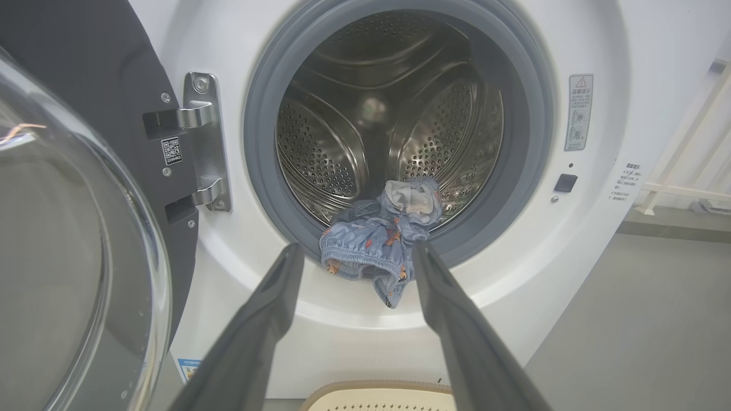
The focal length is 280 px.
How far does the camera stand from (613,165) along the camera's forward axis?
30.6cm

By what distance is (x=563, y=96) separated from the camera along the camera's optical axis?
0.282m

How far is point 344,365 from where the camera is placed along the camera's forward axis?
44.6 cm

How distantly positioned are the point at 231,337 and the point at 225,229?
0.947 feet

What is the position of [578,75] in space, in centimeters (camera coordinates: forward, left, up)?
(27.2, -21.5, 14.7)

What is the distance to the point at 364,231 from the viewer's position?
359mm

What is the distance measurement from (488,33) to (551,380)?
693mm

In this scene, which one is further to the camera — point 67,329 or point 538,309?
point 538,309

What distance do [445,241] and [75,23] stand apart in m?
0.397

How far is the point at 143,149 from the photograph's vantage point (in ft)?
0.643

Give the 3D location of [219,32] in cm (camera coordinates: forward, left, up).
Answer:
(23.1, 12.4, 16.1)

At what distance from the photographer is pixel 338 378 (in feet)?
1.517

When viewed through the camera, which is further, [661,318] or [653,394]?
[661,318]

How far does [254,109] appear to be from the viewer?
10.36 inches

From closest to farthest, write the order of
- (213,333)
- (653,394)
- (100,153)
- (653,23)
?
(100,153)
(653,23)
(213,333)
(653,394)

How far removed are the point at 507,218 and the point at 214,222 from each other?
1.155ft

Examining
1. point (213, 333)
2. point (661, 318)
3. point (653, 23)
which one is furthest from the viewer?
point (661, 318)

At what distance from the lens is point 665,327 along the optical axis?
0.773m

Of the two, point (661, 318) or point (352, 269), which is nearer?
point (352, 269)

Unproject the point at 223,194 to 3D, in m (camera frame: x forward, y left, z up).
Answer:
(0.301, 0.153, 0.028)

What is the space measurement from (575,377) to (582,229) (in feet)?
1.558

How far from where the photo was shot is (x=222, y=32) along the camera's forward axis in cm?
23.2

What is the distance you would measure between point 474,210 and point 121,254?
1.240 feet
